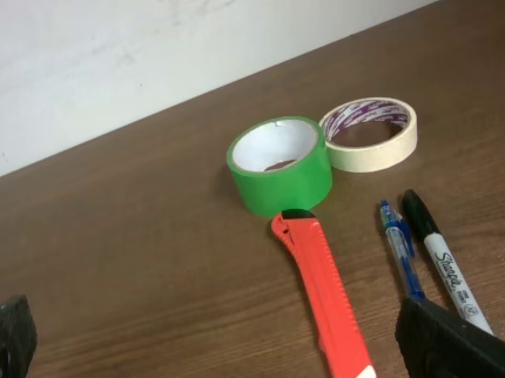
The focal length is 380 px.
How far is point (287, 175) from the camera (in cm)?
31.3
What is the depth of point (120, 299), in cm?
33.3
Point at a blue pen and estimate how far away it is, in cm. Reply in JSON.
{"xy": [398, 247], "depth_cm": 26.9}
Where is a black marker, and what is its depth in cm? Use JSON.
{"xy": [439, 260], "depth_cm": 24.6}
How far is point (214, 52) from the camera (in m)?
0.589
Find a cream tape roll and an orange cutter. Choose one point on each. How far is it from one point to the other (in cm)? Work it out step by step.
Cream tape roll: pixel (375, 146), depth: about 33.3 cm
Orange cutter: pixel (327, 294), depth: about 25.9 cm
Difference in the image plane: about 12.4 cm
Depth difference = 33.3 - 25.9 = 7.4 cm
Total distance = sqrt(difference in the image plane^2 + depth difference^2) = sqrt(12.4^2 + 7.4^2) = 14.4 cm
